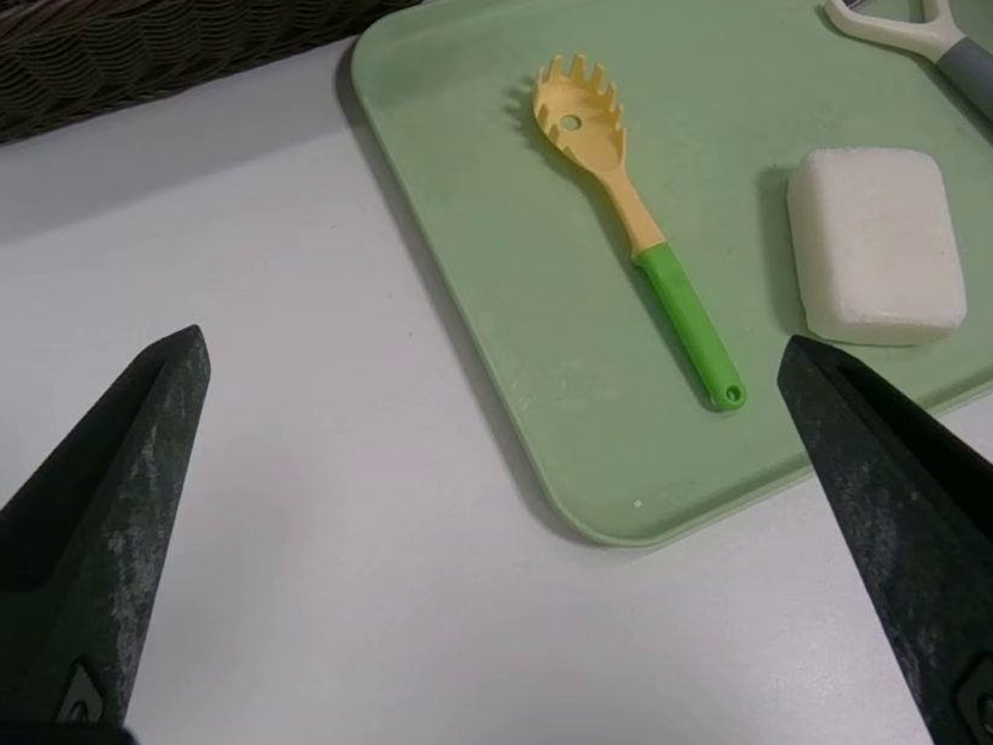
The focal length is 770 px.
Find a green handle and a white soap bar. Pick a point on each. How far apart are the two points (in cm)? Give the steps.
Green handle: pixel (658, 262), depth ~ 32.4 cm
White soap bar: pixel (871, 226), depth ~ 31.8 cm
Gap in the image plane ~ 8.8 cm
Depth gap = 32.4 - 31.8 = 0.6 cm
Distance = sqrt(gap in the image plane**2 + depth gap**2) = sqrt(8.8**2 + 0.6**2) = 8.8 cm
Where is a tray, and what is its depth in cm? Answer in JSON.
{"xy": [749, 89], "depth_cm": 37.1}
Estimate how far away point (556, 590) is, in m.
0.295
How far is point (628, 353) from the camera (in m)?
0.325
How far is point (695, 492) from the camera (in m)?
0.308
